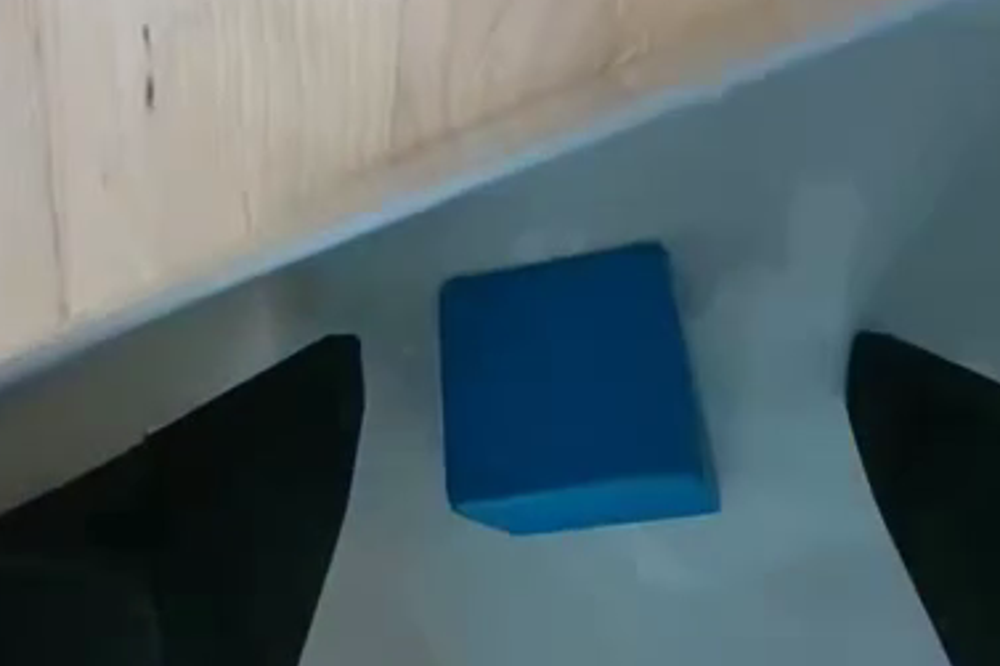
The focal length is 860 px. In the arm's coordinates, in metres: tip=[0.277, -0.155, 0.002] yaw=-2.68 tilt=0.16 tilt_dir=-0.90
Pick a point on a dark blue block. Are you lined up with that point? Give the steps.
Dark blue block: pixel (568, 394)
Spot straight below the gripper: (595, 370)
Offset right in the image ≈ -0.004 m
Offset up in the image ≈ -0.003 m
Image right, in the arm's axes = (cos(yaw), sin(yaw)) = (cos(-2.68), sin(-2.68)) = (-0.895, -0.445)
Image up, in the arm's axes = (-sin(yaw), cos(yaw)) = (0.445, -0.895)
Move = offset right × image right + offset up × image up = -0.004 × (-0.895, -0.445) + (-0.003) × (0.445, -0.895) = (0.002, 0.004) m
Goal = tip + move = (0.277, -0.155) + (0.002, 0.004) = (0.279, -0.151) m
Length of the move = √(0.002² + 0.004²) = 0.004 m
Lined up (within 0.02 m)? 0.004 < 0.02, so yes
